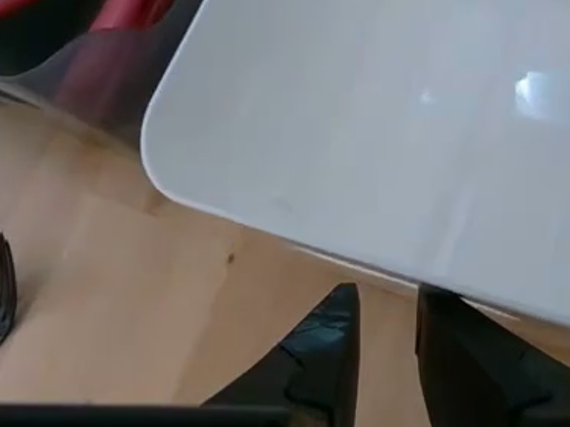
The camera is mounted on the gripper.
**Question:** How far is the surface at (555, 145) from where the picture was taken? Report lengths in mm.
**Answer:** about 163 mm

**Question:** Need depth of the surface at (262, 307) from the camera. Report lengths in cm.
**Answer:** about 19.3 cm

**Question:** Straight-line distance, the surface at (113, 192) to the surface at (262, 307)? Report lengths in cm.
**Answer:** about 10.5 cm

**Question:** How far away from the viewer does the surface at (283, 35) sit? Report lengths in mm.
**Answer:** about 177 mm

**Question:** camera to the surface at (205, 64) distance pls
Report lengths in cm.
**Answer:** about 15.6 cm

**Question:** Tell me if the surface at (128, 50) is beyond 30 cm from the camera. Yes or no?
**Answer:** no

